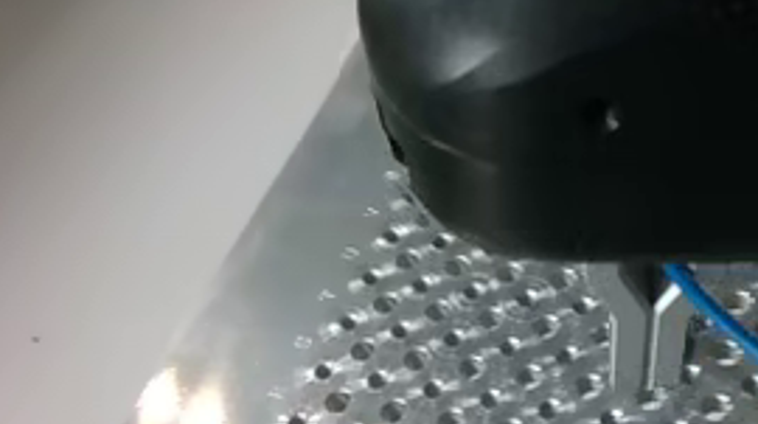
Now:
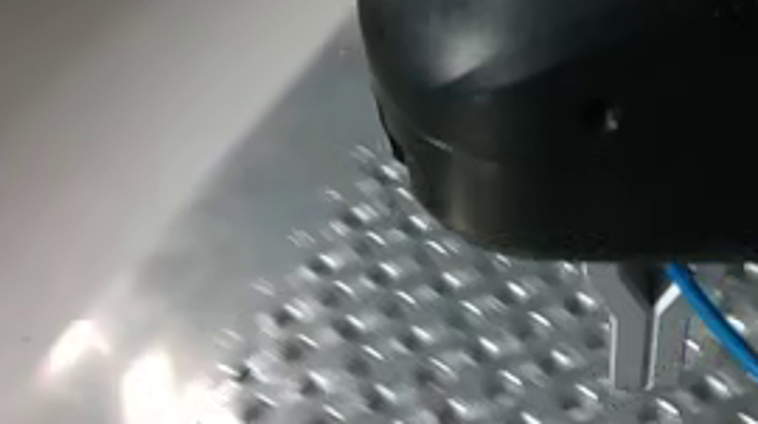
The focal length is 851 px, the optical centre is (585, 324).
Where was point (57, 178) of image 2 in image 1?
[100, 230]
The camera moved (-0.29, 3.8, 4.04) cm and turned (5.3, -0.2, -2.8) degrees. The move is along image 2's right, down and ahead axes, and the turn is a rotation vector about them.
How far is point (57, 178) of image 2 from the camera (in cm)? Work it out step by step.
Match in image 1: (100, 230)
Lens distortion: small
With the camera's turn undone = (100, 230) rotated by (-5.3, 0.2, 2.8) degrees = (111, 286)
Shift in y = 286 - 178 = 108 px
Pixels from centre = 286 - 324 = -38 px
Depth = (focal length × move down - pixels from centre × move ahead) / shift = (851 × 3.8 - (-38) × 4.04) / 108 = (3233.8 - (-153.52)) / 108 = 3387.32 / 108 = 31.4 cm
